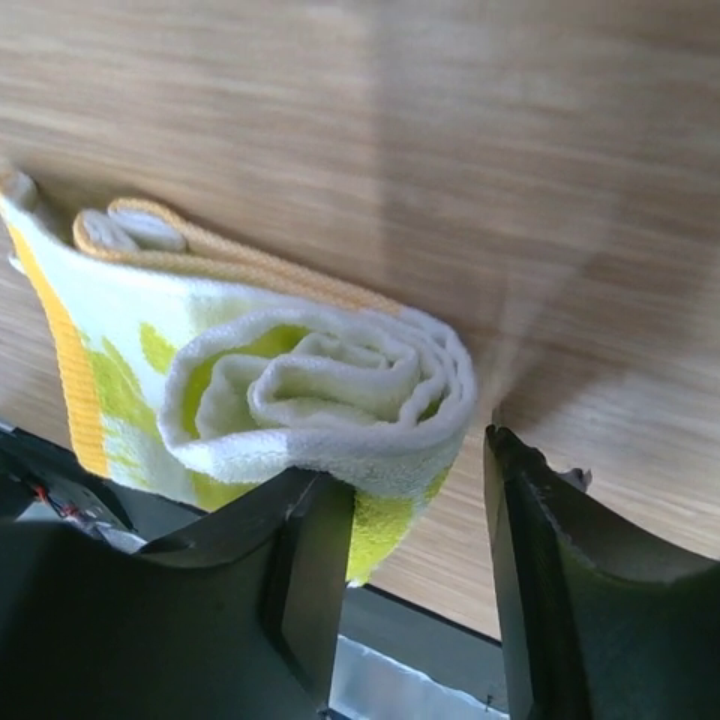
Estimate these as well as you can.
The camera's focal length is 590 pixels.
Compared with the jaws, the towel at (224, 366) is off to the left.
Judging by eye, the towel is 0.14 m from the camera.
